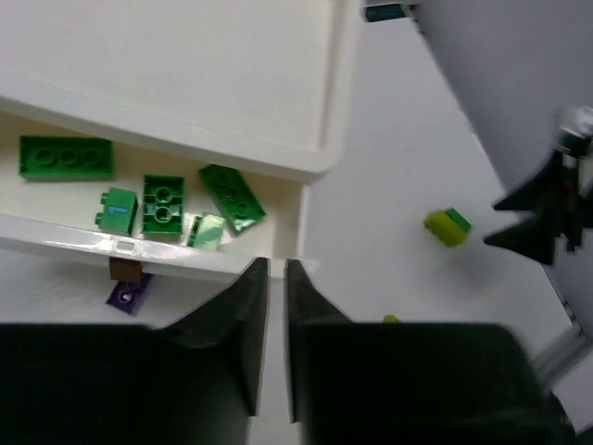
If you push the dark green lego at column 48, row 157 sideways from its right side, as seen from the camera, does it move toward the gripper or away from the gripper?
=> away from the gripper
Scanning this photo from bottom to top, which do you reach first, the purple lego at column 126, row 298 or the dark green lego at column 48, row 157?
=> the purple lego
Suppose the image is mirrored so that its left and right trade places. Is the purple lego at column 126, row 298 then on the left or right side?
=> right
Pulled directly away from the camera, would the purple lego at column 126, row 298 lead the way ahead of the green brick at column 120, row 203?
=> yes
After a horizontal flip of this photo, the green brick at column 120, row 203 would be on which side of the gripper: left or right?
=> right
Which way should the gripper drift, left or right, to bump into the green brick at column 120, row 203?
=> left
